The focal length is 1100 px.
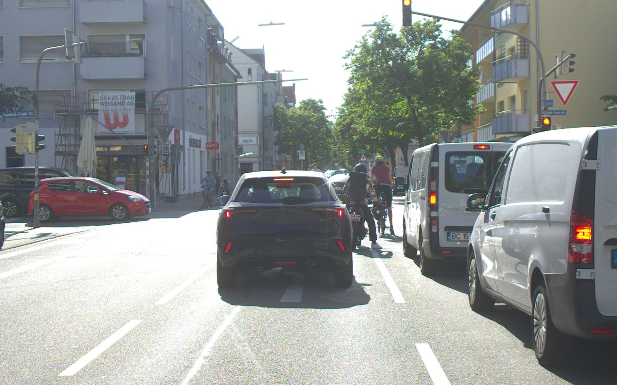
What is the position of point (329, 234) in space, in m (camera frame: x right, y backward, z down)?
(0.30, -13.92, 0.58)

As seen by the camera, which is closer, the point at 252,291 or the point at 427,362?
the point at 427,362

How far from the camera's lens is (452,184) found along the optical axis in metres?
15.5

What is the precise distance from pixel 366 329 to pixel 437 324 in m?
0.83

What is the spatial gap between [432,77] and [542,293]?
5323 cm

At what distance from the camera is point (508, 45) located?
67813mm

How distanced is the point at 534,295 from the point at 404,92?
194ft

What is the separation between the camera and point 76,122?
56.6 meters

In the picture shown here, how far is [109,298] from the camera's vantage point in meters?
13.4

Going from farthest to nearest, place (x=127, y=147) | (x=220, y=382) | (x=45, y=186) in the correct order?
(x=127, y=147), (x=45, y=186), (x=220, y=382)

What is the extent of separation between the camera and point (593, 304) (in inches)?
302

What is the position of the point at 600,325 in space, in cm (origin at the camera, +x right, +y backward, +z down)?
(204, -761, 94)

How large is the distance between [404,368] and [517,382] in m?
0.89

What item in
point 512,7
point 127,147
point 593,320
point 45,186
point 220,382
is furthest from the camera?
point 512,7

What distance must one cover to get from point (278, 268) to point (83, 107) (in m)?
41.5

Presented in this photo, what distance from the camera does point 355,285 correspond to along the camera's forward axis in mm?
14267

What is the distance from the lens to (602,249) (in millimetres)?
7473

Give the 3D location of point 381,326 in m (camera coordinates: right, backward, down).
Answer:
(0.73, -10.76, 1.34)

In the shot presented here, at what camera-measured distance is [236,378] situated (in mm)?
8095

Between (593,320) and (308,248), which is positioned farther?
(308,248)

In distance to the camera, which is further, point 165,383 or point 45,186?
point 45,186

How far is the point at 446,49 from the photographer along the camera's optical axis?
64.9m

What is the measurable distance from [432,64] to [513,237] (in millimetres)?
54604
